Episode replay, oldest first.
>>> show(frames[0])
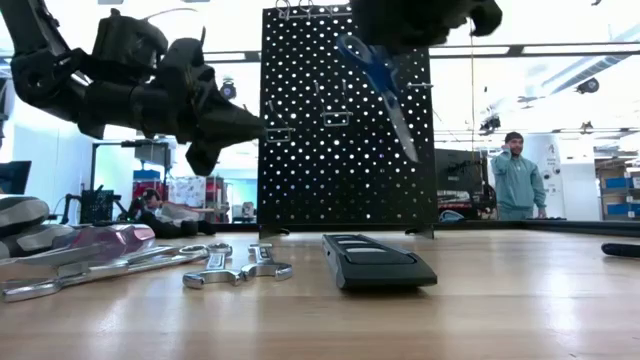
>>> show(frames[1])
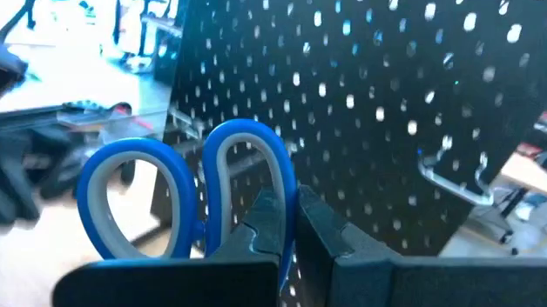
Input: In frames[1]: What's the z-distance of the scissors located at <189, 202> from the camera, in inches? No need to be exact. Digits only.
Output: 4
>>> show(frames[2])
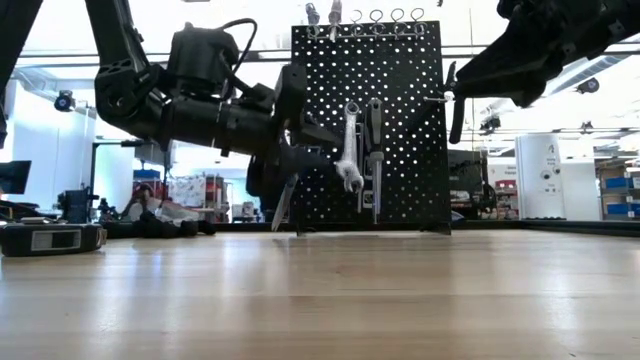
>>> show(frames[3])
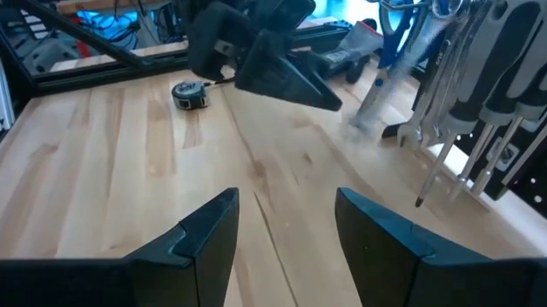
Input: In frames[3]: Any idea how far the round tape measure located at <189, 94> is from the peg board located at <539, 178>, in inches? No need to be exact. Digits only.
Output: 18
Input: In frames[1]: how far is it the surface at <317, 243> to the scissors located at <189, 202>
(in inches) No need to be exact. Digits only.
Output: 2
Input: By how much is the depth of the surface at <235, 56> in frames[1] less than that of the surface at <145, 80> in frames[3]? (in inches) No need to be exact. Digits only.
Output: 12
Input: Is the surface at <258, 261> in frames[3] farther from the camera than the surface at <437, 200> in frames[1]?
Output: yes
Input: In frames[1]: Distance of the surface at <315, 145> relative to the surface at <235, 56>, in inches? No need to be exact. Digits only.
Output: 5
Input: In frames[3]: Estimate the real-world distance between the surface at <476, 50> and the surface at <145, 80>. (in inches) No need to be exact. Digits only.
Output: 23
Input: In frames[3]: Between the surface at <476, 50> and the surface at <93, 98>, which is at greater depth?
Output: surface at <93, 98>
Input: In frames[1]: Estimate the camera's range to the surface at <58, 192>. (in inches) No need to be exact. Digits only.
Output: 15
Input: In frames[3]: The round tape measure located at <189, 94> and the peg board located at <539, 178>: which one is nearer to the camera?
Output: peg board
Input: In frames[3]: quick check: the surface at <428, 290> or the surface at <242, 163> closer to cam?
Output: surface at <428, 290>
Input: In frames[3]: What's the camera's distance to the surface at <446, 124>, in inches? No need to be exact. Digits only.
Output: 9
